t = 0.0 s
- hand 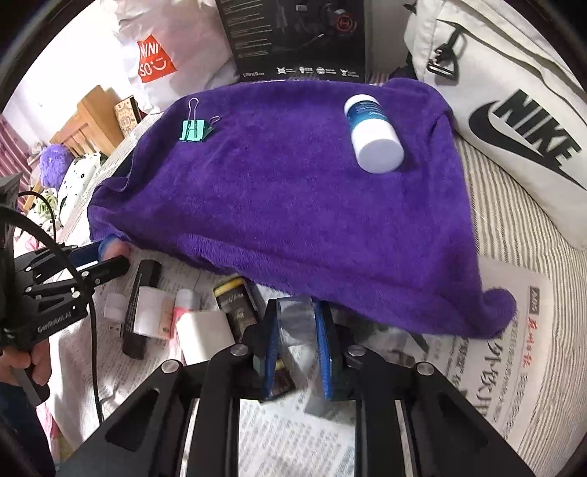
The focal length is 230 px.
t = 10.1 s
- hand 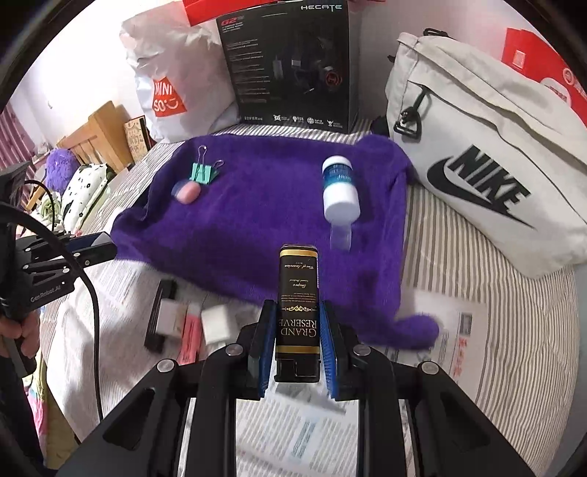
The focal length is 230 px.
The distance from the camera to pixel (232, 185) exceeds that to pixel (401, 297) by 0.098 m.
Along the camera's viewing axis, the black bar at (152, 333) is 0.180 m out.
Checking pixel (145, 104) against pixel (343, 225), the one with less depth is pixel (343, 225).
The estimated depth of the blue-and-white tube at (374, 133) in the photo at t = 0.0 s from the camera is 0.138 m.
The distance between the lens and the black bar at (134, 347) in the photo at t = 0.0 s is 0.121 m.
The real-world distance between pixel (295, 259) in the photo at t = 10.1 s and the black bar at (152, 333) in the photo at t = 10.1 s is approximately 0.172 m.
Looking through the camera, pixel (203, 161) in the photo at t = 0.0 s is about 0.204 m away.
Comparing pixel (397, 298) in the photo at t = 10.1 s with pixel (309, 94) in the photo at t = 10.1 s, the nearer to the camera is pixel (397, 298) in the photo at t = 10.1 s.
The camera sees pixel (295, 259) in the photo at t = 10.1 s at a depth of 0.132 m.
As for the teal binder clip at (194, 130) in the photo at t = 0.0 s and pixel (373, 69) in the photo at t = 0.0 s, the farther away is pixel (373, 69) in the photo at t = 0.0 s.
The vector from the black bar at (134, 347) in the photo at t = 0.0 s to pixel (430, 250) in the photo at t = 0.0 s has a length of 0.216 m.
